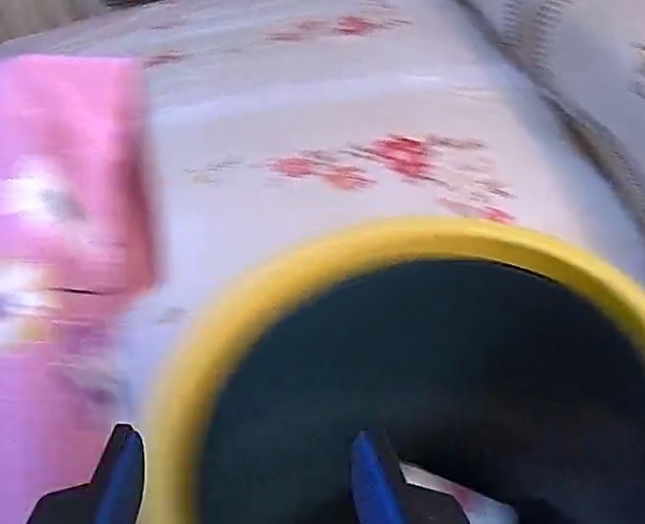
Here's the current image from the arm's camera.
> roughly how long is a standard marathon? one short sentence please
a marathon is about 42.2 kilometres long.
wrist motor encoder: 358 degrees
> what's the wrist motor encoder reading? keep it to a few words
358 degrees
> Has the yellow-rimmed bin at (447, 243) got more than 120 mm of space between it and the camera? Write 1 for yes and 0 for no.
1
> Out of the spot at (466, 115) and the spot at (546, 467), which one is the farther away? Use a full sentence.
Of the spot at (466, 115) and the spot at (546, 467), the one with the larger depth is the spot at (466, 115).
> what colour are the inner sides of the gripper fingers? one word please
blue
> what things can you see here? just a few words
round rimmed object, pink item, floral fabric, gripper fingers
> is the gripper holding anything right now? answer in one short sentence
it doesn't look like it's gripping anything, the fingers are open in front of a dark round thing.
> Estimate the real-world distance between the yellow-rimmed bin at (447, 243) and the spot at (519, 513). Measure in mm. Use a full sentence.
distance from the yellow-rimmed bin at (447, 243) to the spot at (519, 513) is roughly 187 mm
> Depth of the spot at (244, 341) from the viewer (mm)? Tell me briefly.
The spot at (244, 341) is at a depth of 258 mm.
